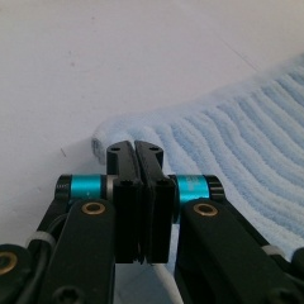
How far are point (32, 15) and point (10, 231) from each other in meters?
0.163

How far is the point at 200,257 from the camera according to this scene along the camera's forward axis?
65 millimetres

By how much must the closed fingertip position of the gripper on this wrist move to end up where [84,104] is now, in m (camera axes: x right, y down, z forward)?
(-0.032, -0.035, 0.049)

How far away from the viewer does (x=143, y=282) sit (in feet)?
0.384

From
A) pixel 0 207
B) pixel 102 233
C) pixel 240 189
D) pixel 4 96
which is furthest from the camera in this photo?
pixel 240 189

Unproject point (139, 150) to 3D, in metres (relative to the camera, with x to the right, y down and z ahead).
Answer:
(-0.005, -0.001, 0.106)

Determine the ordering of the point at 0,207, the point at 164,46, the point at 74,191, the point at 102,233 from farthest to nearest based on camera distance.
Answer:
the point at 164,46, the point at 0,207, the point at 74,191, the point at 102,233

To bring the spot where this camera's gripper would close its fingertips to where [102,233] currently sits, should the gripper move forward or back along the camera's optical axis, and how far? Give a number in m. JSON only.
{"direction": "back", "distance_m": 0.052}

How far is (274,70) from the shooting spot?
0.261 meters

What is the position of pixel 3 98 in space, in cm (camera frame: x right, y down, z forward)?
(-8.3, -3.0, 14.2)

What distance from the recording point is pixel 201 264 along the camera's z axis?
64 millimetres

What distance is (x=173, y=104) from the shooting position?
0.624 ft

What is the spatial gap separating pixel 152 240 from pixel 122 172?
0.072 feet

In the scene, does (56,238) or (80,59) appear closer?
(56,238)

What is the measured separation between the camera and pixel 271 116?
0.708 feet

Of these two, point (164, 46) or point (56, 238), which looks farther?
point (164, 46)

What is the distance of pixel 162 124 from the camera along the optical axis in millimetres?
173

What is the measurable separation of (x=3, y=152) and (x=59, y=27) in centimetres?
11.8

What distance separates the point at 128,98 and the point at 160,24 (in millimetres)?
105

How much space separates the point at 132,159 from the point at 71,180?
0.023 m

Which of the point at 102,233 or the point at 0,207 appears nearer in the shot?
the point at 102,233

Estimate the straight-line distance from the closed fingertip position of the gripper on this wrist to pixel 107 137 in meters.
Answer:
0.044

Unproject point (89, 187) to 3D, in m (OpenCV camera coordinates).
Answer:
(-0.019, 0.011, 0.083)

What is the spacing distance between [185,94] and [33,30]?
0.385ft

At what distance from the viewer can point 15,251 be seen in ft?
0.178

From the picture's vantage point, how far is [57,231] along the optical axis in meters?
0.070

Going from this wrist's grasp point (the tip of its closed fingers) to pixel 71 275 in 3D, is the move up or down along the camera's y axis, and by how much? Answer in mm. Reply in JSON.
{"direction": "down", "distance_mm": 17}
